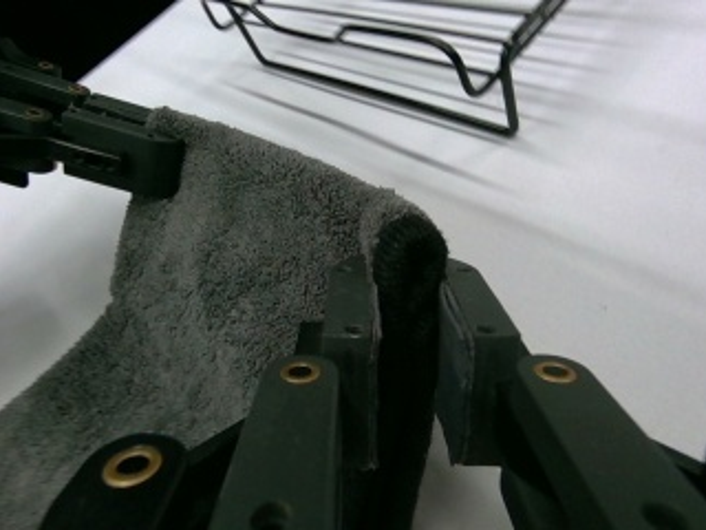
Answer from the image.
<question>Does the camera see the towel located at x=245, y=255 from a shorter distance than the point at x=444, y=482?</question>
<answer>no</answer>
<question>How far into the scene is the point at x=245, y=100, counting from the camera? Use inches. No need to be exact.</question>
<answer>Roughly 12 in.</answer>
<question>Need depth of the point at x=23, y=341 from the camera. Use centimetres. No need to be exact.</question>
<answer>25 cm from the camera.</answer>
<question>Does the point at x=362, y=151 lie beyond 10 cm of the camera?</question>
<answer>yes</answer>
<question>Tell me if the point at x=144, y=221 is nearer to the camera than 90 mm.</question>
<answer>no</answer>
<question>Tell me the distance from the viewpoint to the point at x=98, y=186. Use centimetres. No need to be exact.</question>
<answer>31 cm.</answer>
